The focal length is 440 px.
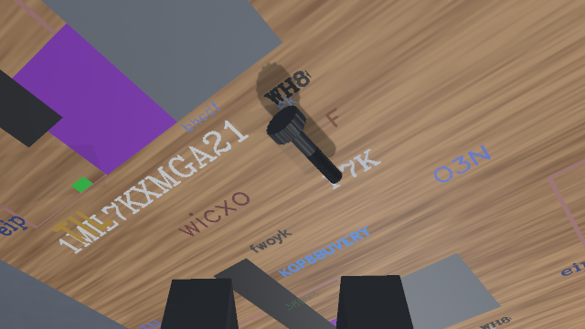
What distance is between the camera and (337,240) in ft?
0.690

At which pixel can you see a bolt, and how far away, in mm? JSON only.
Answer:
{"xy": [291, 131], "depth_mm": 155}

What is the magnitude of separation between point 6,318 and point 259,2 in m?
2.180

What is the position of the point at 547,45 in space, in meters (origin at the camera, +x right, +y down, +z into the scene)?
(0.087, -0.041, 0.150)

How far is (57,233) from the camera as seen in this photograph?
204 millimetres

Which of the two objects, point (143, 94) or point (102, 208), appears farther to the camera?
point (102, 208)

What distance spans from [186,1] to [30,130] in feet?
0.272

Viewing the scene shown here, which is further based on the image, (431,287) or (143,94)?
(431,287)

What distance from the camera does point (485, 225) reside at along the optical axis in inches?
8.08

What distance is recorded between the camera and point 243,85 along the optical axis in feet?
0.519

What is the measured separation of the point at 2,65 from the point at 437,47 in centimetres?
15.1

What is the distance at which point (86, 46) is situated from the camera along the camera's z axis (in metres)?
0.148

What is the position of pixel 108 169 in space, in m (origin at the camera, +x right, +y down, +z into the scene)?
(-0.076, 0.002, 0.181)

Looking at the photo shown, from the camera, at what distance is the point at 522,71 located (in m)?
0.157

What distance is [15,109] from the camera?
163 mm

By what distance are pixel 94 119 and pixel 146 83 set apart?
27 millimetres

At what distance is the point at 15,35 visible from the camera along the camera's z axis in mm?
146

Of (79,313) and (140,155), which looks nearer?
(140,155)
